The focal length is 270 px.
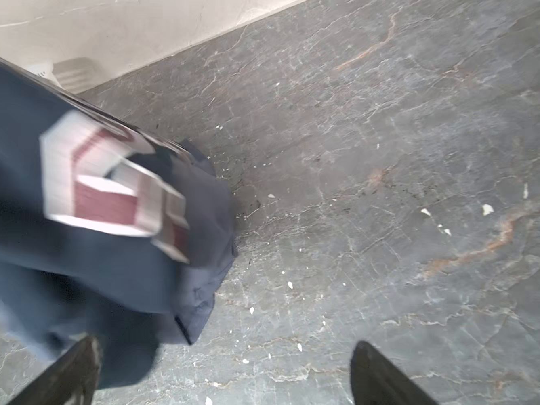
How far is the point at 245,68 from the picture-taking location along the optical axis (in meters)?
0.45

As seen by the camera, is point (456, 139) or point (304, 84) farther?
point (304, 84)

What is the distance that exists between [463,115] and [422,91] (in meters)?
0.05

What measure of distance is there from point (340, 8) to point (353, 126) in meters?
0.21

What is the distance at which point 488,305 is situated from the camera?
264 millimetres

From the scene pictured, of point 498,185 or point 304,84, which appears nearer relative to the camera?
point 498,185

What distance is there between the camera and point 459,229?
291 mm

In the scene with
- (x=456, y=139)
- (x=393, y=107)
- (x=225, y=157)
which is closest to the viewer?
(x=456, y=139)

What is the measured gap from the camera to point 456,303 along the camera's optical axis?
0.27m

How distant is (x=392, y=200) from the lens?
0.32m

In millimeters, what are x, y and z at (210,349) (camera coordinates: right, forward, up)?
(-69, 298, -154)

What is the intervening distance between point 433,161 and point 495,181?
0.05m

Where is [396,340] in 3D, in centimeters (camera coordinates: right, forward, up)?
(10.9, 26.7, -11.5)

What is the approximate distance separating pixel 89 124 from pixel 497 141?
36.7 cm

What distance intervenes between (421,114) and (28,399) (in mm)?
392

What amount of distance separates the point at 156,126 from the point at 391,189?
1.256 feet

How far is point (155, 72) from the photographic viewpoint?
0.52 meters

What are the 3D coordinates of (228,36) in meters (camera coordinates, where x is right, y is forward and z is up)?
(-0.082, 0.498, 0.292)

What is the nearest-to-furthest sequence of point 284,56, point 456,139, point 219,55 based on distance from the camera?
point 456,139 < point 284,56 < point 219,55

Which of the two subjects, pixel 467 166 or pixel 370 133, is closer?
pixel 467 166

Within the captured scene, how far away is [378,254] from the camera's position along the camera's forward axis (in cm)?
29.8

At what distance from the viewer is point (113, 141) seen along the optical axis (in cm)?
13.7

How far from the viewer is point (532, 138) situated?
0.31m
